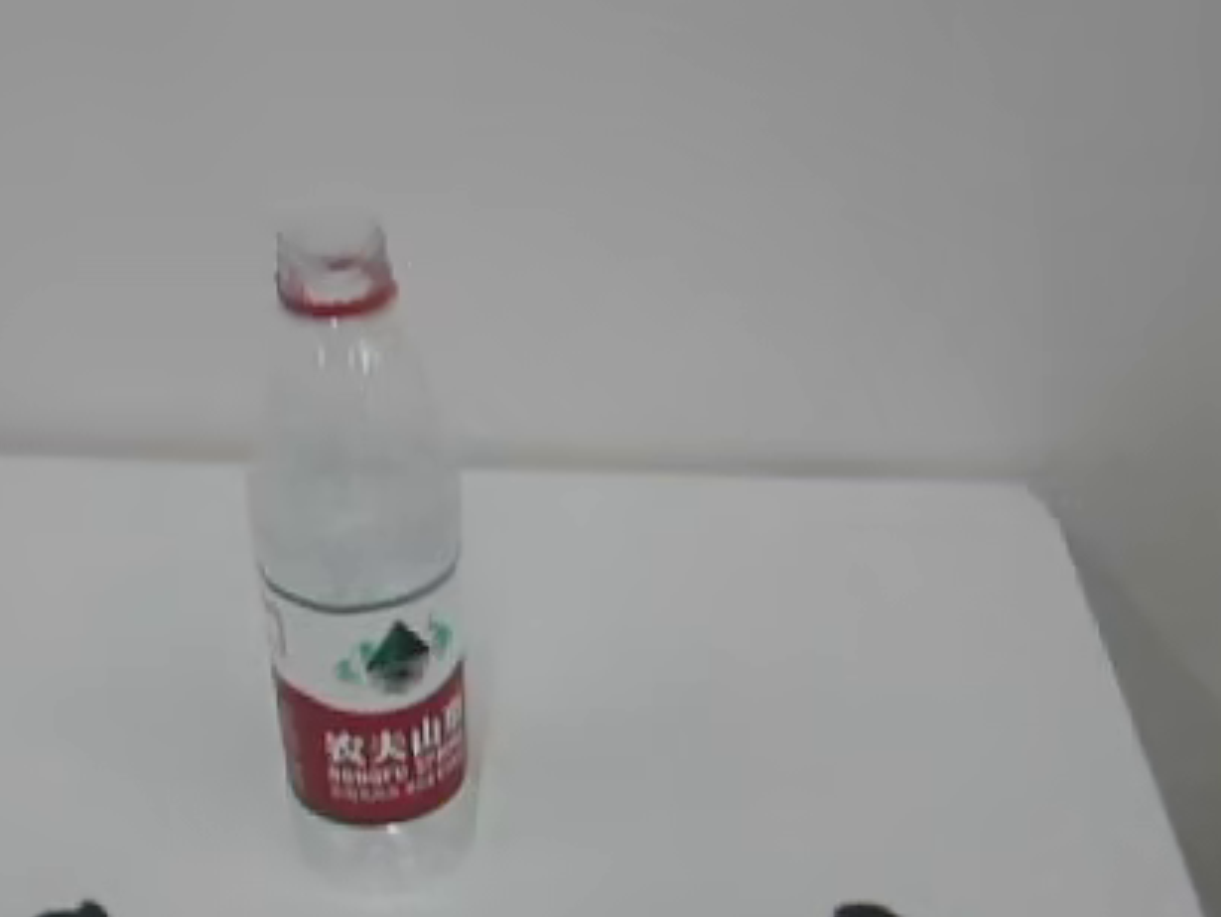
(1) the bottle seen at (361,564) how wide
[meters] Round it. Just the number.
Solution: 0.06
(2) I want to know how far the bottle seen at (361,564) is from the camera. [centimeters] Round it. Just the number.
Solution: 42
